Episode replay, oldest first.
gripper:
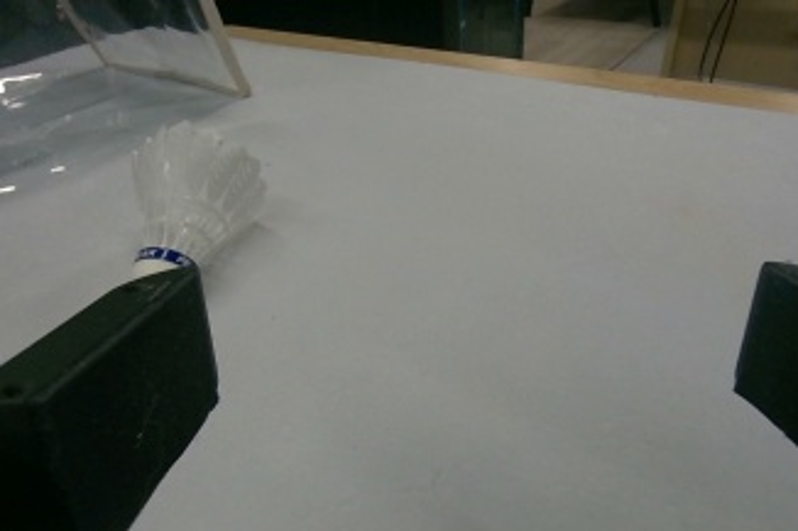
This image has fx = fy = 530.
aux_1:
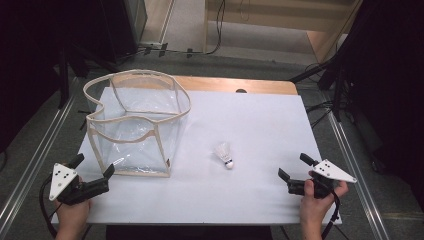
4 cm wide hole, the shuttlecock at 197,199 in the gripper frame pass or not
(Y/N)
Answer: N
